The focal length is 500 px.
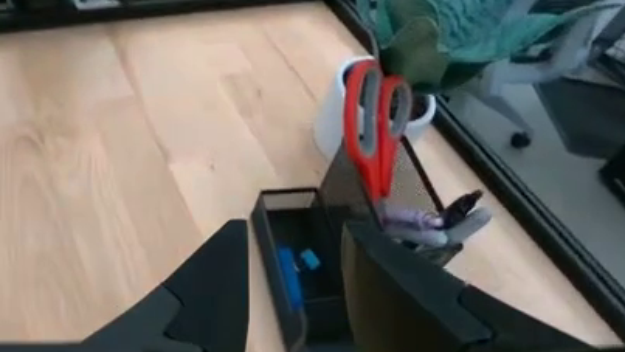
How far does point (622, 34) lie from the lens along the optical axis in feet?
8.122

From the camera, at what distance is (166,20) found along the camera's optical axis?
0.554 meters

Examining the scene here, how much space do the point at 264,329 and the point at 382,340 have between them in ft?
0.978

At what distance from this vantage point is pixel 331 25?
64.5cm

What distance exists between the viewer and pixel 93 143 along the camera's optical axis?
0.419 m

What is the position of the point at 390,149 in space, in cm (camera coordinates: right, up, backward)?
(5.5, 1.9, -37.3)

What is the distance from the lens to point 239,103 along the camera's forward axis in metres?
0.505

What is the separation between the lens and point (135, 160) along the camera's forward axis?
42.1 cm

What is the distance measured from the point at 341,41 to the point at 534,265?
0.331m

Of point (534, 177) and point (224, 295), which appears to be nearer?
point (224, 295)

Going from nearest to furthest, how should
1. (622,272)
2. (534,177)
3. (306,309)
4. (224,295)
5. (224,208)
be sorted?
(224,295)
(306,309)
(224,208)
(622,272)
(534,177)

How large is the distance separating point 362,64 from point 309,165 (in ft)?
0.512

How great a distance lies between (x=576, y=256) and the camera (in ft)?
1.597

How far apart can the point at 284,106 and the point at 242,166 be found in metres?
0.100

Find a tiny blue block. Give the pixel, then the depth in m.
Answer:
(290,272), 0.391 m

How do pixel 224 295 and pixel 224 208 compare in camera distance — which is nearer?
pixel 224 295

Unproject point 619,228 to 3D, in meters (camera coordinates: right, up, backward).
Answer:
(1.099, -0.187, -1.967)

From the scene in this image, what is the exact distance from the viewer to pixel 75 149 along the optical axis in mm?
408
